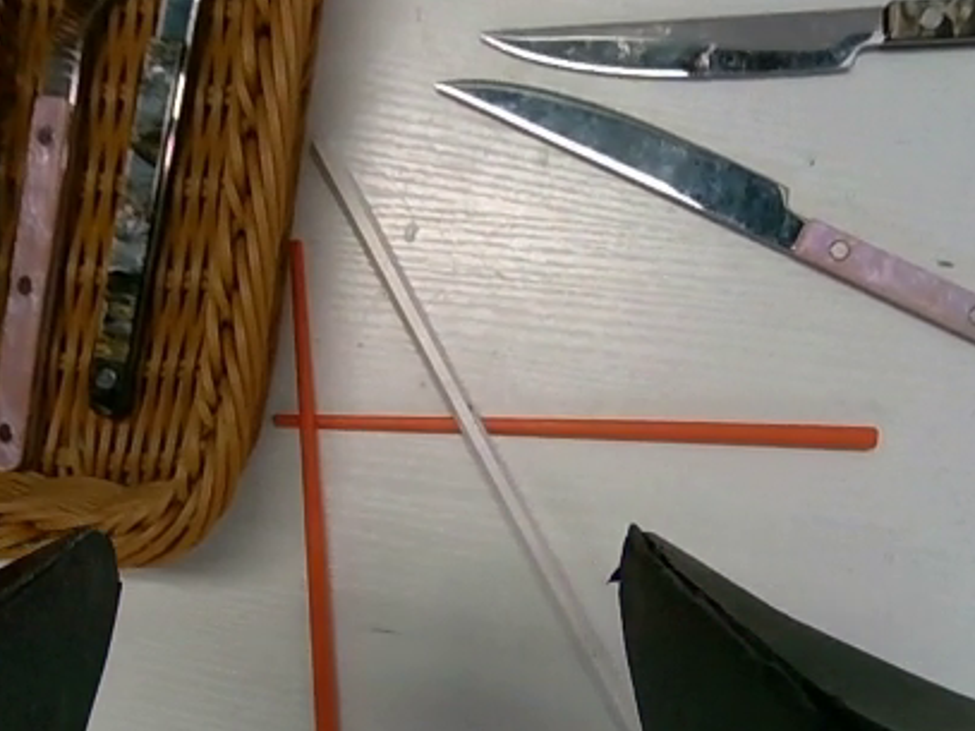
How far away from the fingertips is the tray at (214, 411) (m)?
roughly 0.11 m
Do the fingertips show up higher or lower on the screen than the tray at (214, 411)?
lower
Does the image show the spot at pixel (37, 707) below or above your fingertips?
below
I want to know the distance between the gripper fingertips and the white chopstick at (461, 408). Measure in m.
roughly 0.15 m
